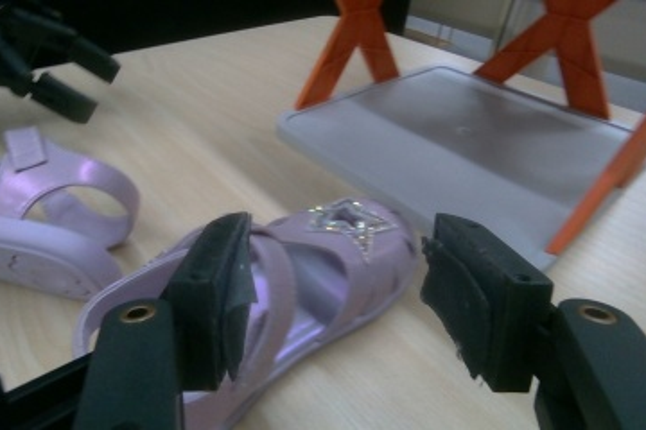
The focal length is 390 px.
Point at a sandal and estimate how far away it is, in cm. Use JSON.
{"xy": [47, 255], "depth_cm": 16.7}
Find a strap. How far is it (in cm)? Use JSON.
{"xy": [42, 167], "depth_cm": 18.1}
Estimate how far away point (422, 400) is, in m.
0.170
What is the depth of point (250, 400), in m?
0.161
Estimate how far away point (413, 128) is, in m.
0.344
